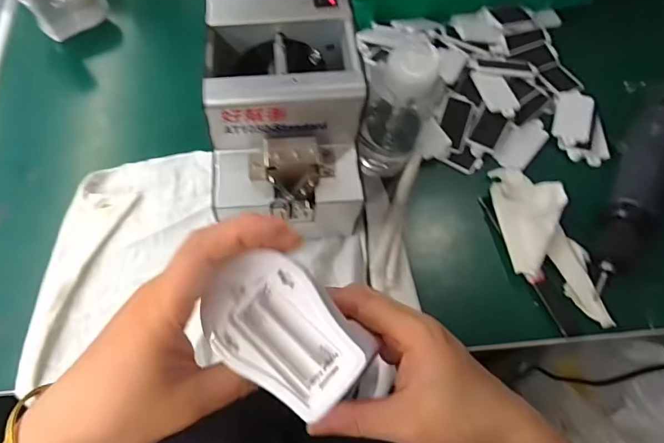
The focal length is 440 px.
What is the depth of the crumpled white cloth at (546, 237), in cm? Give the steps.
Opposite edges: (489, 171), (614, 326)
True size ≈ 18.1 cm
Apparent size = √((614 - 489)² + (326 - 171)²) = 199 px
Distance from the camera = focal length · true size / apparent size = 440 · 18.1 / 199 = 40.0 cm
